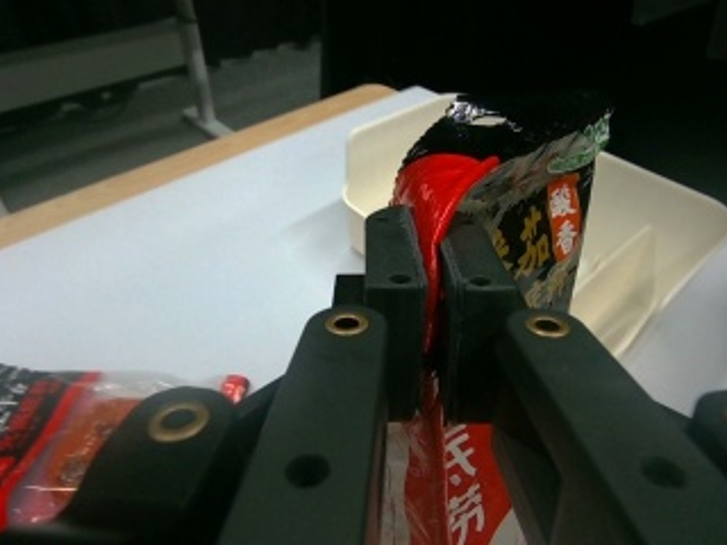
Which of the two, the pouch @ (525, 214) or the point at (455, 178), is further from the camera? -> The pouch @ (525, 214), I'd say.
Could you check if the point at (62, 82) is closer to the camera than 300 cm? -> Yes
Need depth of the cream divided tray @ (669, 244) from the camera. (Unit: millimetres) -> Close to 326 mm.
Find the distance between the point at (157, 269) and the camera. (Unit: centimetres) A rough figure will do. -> The depth is 38 cm.
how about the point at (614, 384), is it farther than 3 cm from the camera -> Yes
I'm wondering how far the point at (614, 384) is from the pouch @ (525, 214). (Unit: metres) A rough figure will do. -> That's roughly 0.08 m.
